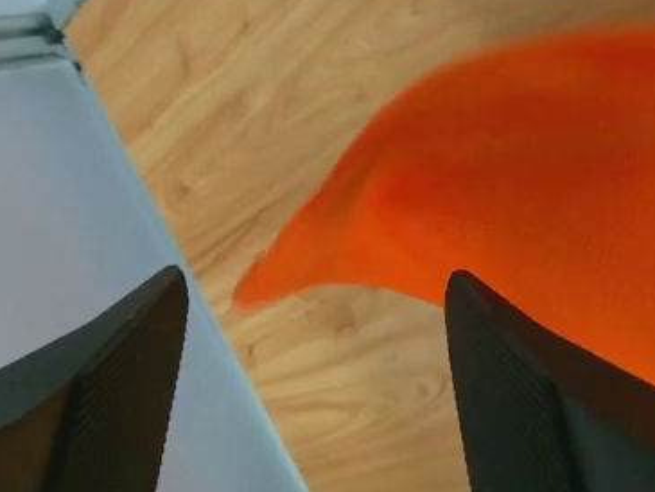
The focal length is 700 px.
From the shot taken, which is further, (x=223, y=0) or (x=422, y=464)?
(x=422, y=464)

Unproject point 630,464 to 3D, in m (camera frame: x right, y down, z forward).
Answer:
(0.025, 0.018, 0.060)

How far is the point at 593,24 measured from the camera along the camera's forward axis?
298mm

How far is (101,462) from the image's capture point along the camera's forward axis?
8.8cm

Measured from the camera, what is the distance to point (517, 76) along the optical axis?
0.303 metres

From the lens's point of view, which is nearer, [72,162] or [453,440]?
[453,440]

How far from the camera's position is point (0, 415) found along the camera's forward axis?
0.072m

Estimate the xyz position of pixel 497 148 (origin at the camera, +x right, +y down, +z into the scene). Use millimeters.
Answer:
(75, -43, 307)

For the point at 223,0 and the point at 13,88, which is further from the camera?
the point at 13,88

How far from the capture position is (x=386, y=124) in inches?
14.18

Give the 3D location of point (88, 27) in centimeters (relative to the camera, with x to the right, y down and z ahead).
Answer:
(-17.3, -15.7, 49.1)

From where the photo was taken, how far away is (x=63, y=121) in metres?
0.551

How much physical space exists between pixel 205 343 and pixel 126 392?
1.492 feet

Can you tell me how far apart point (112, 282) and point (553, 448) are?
19.39 inches

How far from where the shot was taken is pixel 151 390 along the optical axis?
0.365 ft

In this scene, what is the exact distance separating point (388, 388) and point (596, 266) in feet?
0.616

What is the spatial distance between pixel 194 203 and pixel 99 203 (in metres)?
0.107

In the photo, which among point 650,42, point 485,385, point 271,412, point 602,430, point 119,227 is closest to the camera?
point 602,430

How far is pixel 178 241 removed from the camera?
0.511m

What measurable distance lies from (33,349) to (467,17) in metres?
0.355

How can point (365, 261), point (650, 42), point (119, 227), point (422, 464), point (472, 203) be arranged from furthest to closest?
point (119, 227) → point (422, 464) → point (365, 261) → point (472, 203) → point (650, 42)

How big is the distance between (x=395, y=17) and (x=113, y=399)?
0.983 ft

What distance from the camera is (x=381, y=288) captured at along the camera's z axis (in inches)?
16.42
